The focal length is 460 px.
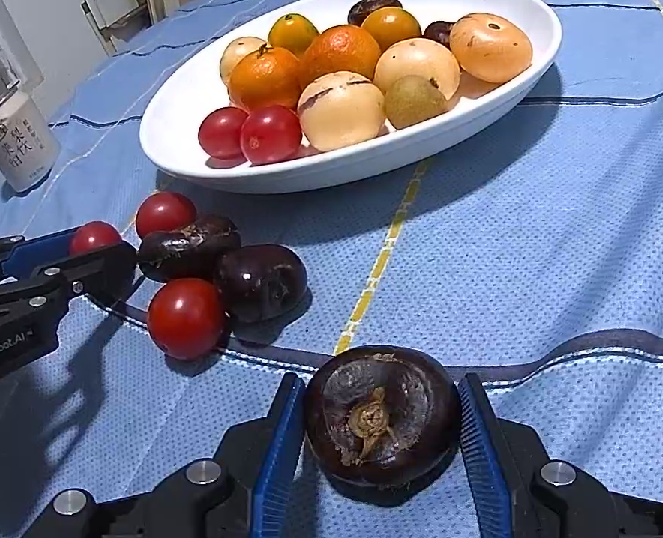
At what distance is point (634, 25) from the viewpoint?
249 mm

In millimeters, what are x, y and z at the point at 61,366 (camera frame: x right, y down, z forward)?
(-133, 47, 196)

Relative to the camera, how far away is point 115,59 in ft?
1.812

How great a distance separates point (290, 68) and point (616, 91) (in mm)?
182

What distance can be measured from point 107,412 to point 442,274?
0.477ft

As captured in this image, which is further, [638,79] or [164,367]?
[638,79]

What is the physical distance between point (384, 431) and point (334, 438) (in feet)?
0.042

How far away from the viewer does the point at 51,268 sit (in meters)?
0.165

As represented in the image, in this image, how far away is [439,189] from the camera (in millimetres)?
194

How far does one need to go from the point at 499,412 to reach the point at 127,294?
17.9 centimetres

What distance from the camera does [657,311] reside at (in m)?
0.119

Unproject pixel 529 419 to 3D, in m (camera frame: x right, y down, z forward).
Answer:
(0.053, 0.041, 0.113)

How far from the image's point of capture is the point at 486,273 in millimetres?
157

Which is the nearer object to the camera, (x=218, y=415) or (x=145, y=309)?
(x=218, y=415)

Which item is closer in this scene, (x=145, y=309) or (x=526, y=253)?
(x=526, y=253)

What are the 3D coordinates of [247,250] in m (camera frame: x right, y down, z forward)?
(-0.031, -0.007, 0.166)

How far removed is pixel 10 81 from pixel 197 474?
5.249 ft

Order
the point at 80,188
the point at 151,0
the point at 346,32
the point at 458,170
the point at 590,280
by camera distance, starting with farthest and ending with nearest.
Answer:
the point at 151,0, the point at 80,188, the point at 346,32, the point at 458,170, the point at 590,280

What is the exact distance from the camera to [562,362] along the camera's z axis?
0.119m

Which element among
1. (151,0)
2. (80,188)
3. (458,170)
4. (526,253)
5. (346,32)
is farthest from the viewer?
(151,0)

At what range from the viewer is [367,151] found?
0.543ft

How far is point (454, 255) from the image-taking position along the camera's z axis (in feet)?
0.550
